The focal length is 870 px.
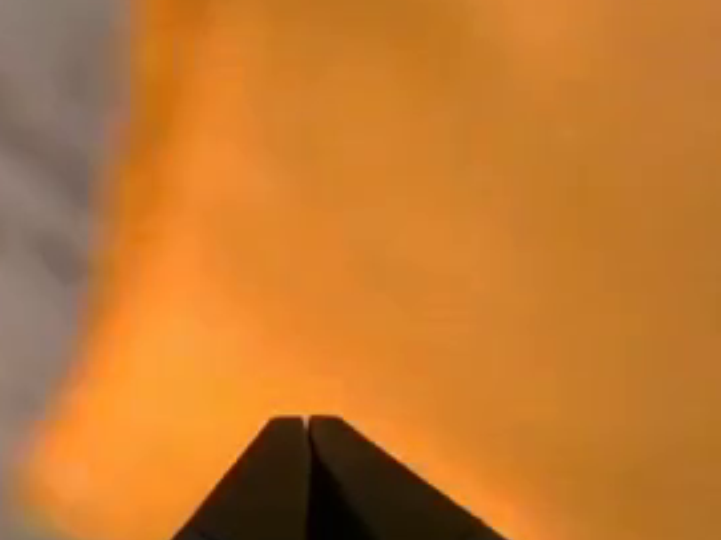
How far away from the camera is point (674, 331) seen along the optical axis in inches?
5.85

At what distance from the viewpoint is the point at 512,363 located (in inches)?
6.05

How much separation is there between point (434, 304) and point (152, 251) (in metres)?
0.055

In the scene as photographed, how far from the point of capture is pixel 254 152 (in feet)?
0.521

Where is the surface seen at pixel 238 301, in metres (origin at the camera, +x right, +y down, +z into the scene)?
(-0.024, 0.006, 0.162)

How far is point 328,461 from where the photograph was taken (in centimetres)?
8.9

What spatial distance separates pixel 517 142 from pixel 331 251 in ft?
0.120

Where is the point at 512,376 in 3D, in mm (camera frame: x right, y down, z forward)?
(25, 19, 154)

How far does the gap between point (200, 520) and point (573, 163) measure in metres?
0.097

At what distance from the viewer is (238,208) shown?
0.526ft

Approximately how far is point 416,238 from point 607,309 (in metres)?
0.034

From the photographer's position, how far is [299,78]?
0.512 feet

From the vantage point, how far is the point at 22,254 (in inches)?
6.69

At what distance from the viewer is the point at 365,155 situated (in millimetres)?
155

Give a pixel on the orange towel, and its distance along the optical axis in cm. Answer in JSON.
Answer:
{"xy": [243, 331], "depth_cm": 16.2}
